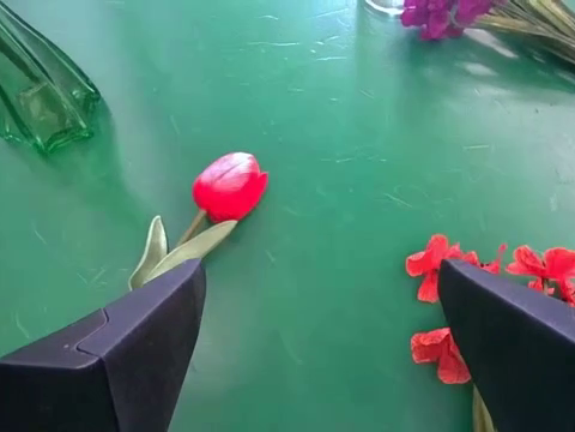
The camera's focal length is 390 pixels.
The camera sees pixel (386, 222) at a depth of 235 mm.
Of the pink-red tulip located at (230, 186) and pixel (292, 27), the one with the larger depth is pixel (292, 27).
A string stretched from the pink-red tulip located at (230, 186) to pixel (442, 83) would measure 177 mm.
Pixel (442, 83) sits 280 mm from the camera.
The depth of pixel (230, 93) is 273 mm.
